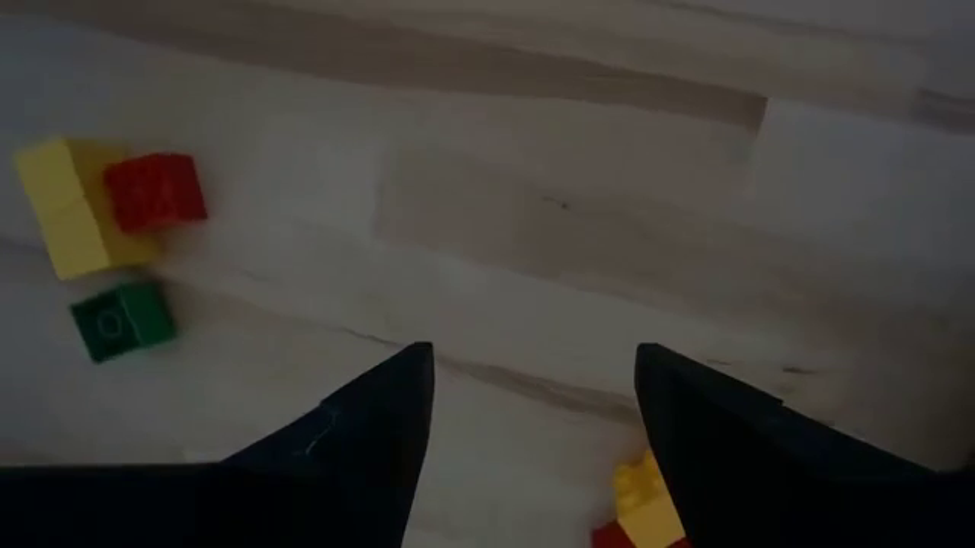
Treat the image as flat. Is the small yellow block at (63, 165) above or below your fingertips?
above

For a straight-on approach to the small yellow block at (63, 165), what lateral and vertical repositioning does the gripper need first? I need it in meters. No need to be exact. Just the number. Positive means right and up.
-0.20, 0.03

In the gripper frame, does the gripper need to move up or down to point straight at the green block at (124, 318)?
down

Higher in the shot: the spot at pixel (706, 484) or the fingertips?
the fingertips

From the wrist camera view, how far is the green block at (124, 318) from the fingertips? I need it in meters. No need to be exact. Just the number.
0.22

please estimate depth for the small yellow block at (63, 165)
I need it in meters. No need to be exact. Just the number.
0.22

